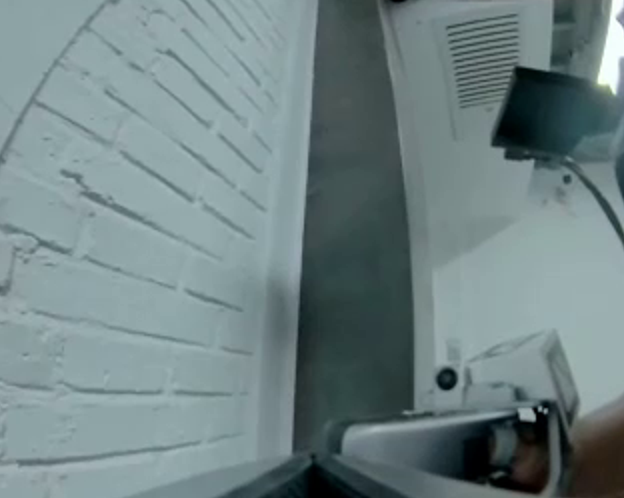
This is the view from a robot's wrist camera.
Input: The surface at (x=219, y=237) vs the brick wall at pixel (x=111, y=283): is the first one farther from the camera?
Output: Yes.
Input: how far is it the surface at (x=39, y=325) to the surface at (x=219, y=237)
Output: Around 15.5 cm, point to point.
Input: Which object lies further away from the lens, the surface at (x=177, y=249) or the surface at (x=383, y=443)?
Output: The surface at (x=177, y=249) is more distant.
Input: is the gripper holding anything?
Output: i can't tell, since the dark and metallic parts at the bottom edge don't clearly show anything being gripped.
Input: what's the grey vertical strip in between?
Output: it's between the white brick wall on the left and the white panel with the slatted vent on the right.
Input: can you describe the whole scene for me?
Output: it's a tilted indoor view with white painted bricks on the left and a tall grey strip up the middle. on the right there's a white surface with a slatted vent, a dark screen-like device with a cable, and a white boxy object lower down. at the bottom there's a shiny metallic frame with dark parts, and a bit of what looks like skin at the right edge.
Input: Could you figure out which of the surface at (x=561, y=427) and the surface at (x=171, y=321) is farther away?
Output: My answer is the surface at (x=171, y=321).
